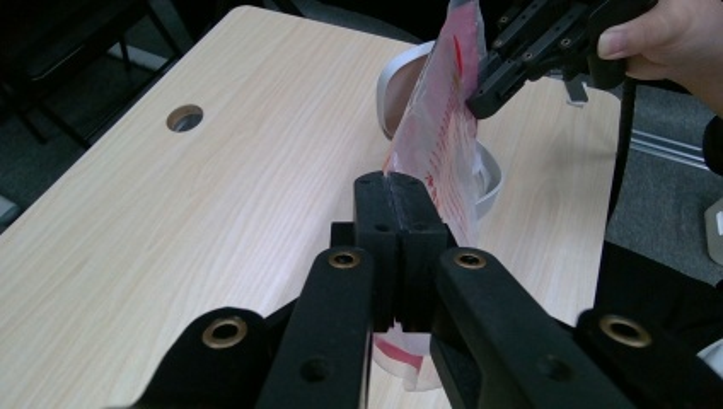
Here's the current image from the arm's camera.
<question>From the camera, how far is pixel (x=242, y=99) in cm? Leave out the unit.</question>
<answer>50.1</answer>
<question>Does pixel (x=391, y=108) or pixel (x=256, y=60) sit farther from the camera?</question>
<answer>pixel (x=256, y=60)</answer>
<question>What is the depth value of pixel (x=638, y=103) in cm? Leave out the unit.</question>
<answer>126.6</answer>
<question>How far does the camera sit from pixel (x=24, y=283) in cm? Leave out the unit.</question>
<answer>38.0</answer>
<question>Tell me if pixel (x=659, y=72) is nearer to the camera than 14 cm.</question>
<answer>no</answer>
